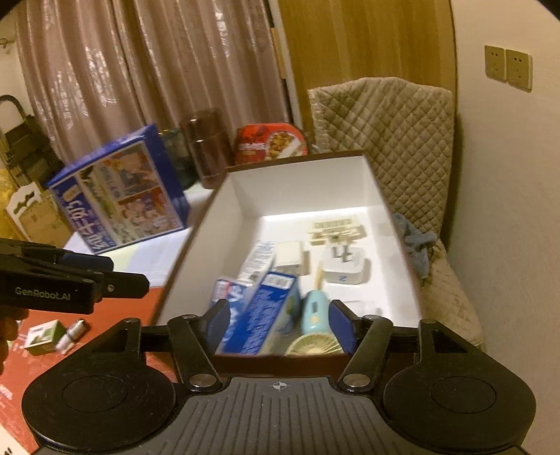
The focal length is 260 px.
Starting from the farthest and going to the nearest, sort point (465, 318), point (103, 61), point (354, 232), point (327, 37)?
1. point (103, 61)
2. point (465, 318)
3. point (327, 37)
4. point (354, 232)

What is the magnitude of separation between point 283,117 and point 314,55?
0.903 meters

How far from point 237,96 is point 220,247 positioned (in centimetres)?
121.8

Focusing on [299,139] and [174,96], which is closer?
[299,139]

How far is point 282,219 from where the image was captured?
0.493 meters

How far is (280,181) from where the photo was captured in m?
0.457

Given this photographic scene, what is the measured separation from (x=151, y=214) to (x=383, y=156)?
23.60 inches

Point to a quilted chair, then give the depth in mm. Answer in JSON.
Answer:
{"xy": [385, 140], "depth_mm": 624}

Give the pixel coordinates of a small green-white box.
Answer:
(44, 336)

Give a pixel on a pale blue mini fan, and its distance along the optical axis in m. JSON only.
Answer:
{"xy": [313, 312], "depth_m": 0.297}

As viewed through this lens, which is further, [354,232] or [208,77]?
[208,77]

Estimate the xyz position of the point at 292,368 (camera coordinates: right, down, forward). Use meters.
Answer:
(0.011, 0.098, 0.187)

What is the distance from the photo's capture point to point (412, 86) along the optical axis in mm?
534

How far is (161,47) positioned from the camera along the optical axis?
1.084 metres

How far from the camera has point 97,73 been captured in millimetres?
1100

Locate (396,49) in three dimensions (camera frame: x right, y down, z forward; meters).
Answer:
(0.313, -0.513, 0.508)

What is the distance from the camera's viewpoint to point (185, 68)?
1215 millimetres

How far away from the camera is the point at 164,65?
115.6cm

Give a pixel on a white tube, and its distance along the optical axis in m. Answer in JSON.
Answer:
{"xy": [72, 334], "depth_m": 0.344}

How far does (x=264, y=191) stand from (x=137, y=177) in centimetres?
25.1

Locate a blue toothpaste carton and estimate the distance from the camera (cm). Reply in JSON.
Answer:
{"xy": [263, 315], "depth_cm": 26.9}

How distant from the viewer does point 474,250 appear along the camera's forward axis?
67.7cm
